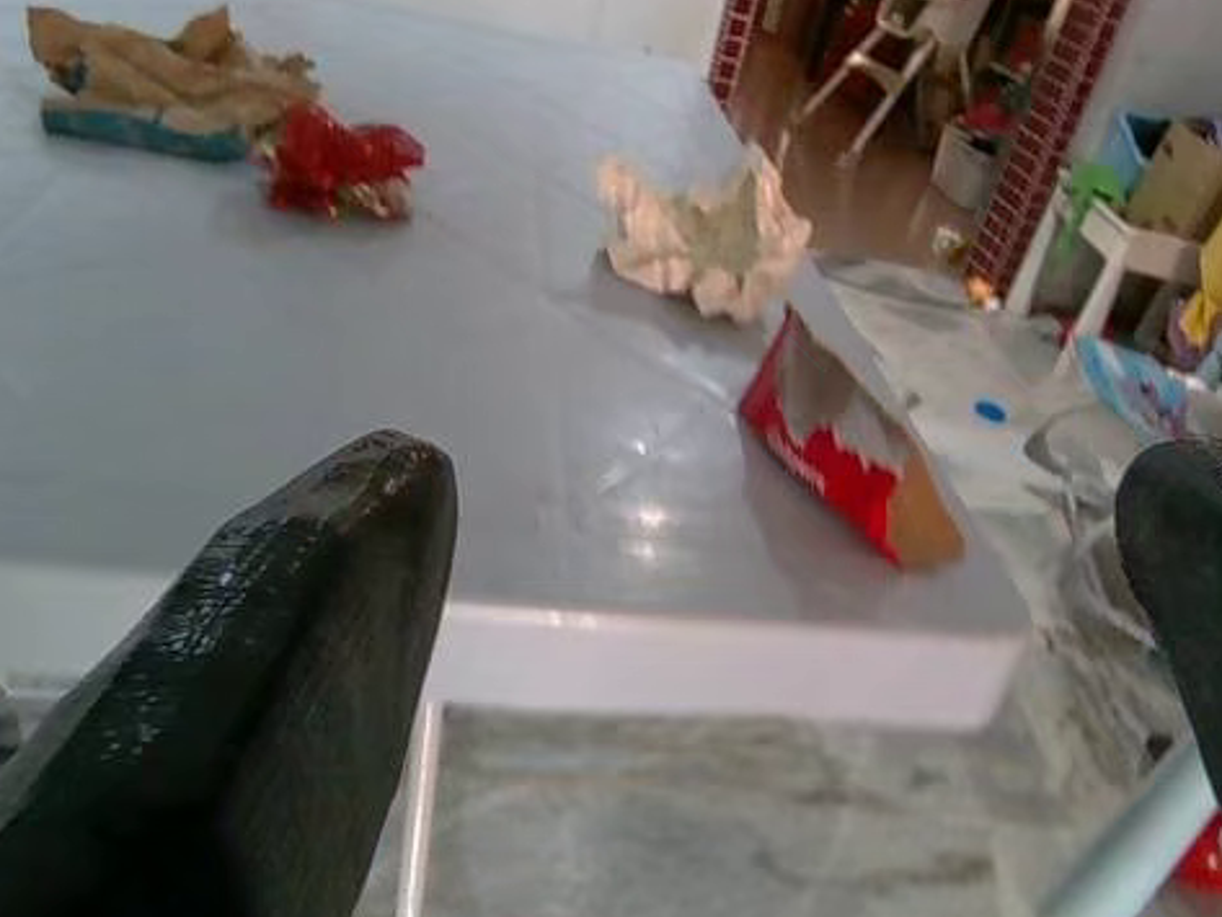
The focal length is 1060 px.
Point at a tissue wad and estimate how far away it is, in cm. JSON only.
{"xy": [727, 246], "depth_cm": 53.2}
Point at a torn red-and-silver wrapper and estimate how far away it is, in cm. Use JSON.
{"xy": [859, 453], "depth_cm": 36.6}
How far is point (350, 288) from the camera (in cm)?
45.2
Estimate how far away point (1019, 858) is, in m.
1.190
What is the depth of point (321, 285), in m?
0.449
